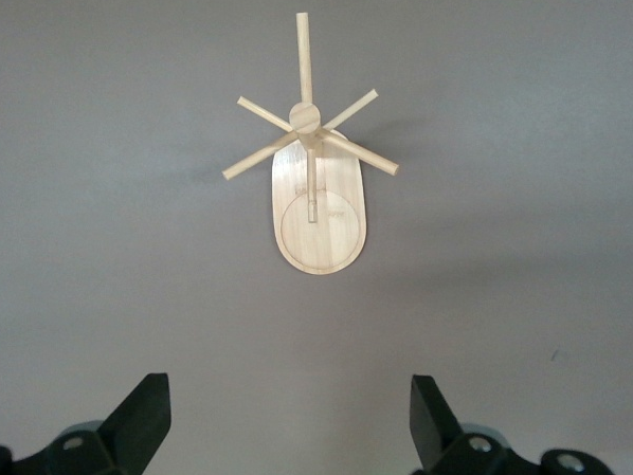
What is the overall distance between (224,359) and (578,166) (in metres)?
0.62

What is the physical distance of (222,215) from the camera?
0.63 metres

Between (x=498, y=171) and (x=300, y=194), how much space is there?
29.7 centimetres

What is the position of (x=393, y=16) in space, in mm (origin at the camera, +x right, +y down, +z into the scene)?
(110, -316, 587)

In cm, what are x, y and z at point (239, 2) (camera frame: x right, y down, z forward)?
(-11.0, -33.7, 58.9)

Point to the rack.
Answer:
(314,188)

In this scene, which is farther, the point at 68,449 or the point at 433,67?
the point at 433,67

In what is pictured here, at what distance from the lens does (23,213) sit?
0.63m

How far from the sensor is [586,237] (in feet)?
2.04

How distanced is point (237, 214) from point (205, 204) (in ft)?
0.17

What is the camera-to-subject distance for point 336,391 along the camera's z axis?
662 millimetres

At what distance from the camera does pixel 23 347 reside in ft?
2.17

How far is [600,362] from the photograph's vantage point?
0.65m

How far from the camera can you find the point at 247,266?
639 millimetres

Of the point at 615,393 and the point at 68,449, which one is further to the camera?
the point at 615,393

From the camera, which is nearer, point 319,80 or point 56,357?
point 319,80

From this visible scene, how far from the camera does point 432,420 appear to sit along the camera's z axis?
120mm

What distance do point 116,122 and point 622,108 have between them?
0.75 m
